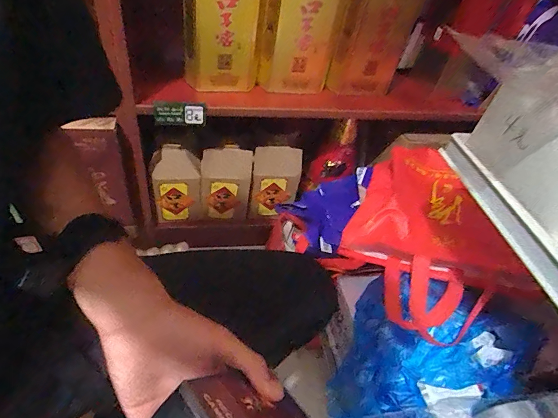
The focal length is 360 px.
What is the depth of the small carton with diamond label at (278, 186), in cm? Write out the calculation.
Endpoints: (275, 146), (275, 215)
Actual size ≈ 17.4 cm
Apparent size = 215 - 146 = 69 px
Distance = focal length * actual size / apparent size = 360 * 17.4 / 69 = 90.8 cm
